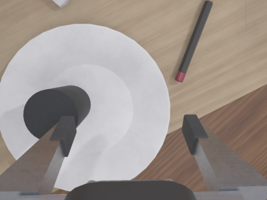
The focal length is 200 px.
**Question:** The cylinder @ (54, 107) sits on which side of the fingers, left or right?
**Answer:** left

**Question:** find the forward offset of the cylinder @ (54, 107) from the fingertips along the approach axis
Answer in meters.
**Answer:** 0.012 meters

